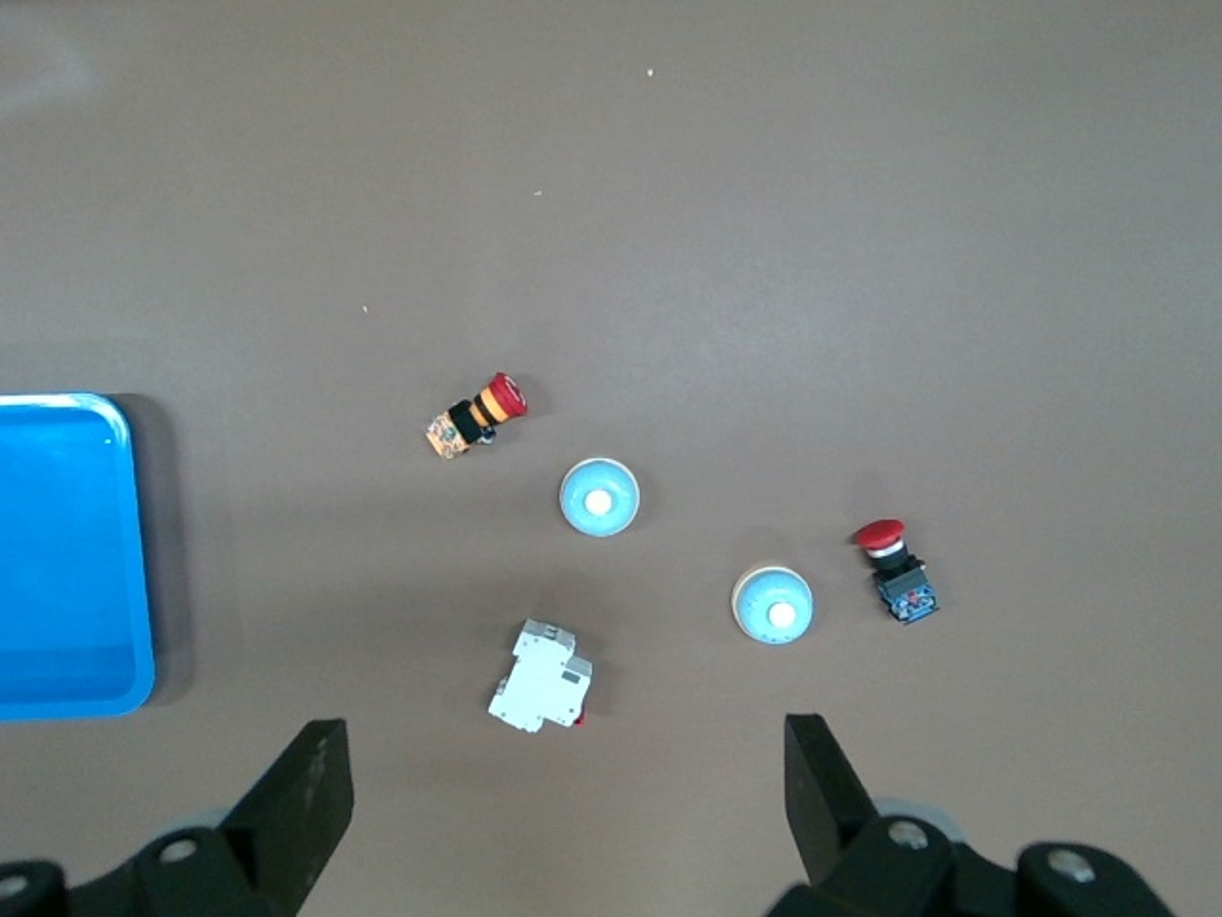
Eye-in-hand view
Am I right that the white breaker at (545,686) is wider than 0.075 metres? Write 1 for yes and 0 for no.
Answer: 0
